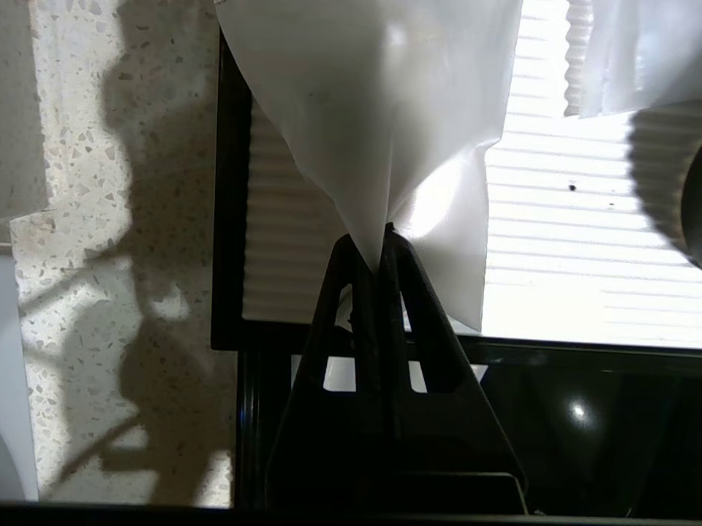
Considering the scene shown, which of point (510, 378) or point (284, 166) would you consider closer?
point (284, 166)

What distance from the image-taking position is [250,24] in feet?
0.385

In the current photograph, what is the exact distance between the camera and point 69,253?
19.8 centimetres

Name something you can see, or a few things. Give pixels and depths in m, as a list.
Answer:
- small translucent packet (376, 96): 0.118 m

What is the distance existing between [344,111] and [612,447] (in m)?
0.233

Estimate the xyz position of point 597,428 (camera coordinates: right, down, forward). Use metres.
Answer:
(0.127, 0.086, 0.248)

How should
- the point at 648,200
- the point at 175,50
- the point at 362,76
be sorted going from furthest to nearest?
the point at 175,50 → the point at 648,200 → the point at 362,76

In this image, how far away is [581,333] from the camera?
0.509 ft

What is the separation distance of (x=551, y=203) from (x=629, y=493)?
7.76 inches

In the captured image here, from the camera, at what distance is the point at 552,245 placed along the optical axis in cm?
14.7

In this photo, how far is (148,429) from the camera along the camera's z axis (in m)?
0.222

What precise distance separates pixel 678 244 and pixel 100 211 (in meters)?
0.212

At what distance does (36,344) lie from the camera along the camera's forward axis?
20.7cm

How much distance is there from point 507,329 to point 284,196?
0.266ft

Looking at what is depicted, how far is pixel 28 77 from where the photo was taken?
176mm

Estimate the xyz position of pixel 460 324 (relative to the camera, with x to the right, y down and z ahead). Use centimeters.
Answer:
(3.4, 1.9, 15.0)

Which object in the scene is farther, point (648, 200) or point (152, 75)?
point (152, 75)

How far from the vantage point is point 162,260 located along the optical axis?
203 millimetres
